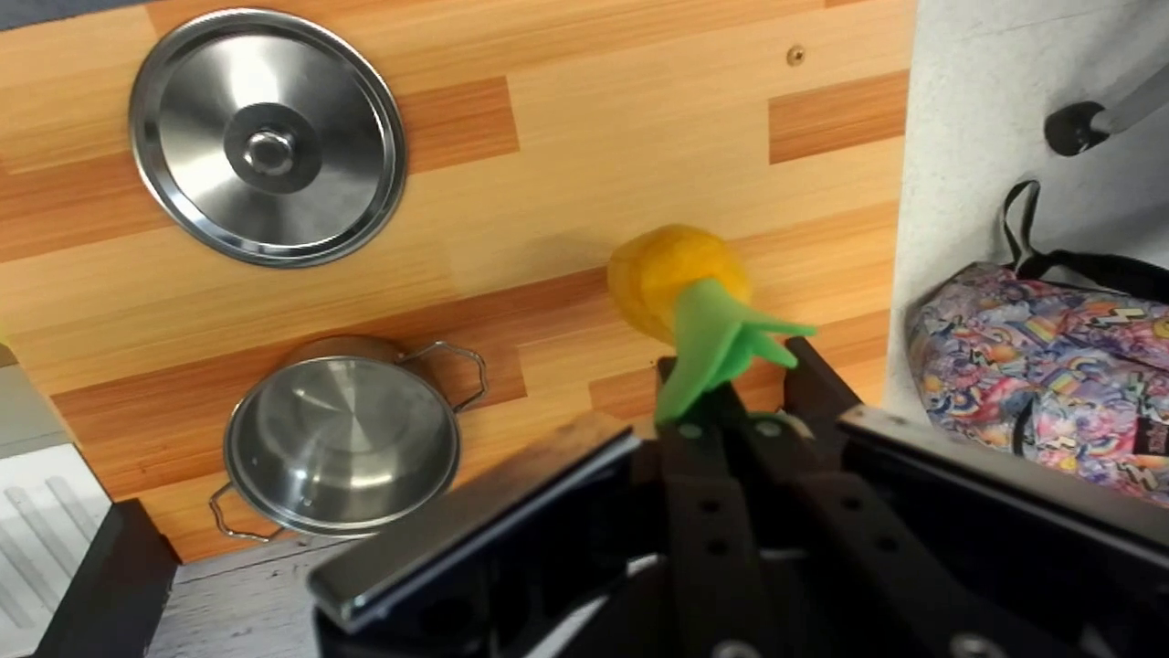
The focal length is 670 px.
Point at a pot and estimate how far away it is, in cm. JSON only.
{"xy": [342, 428], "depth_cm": 32.0}
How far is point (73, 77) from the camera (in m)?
0.242
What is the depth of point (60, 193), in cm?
25.8
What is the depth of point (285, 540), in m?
0.351
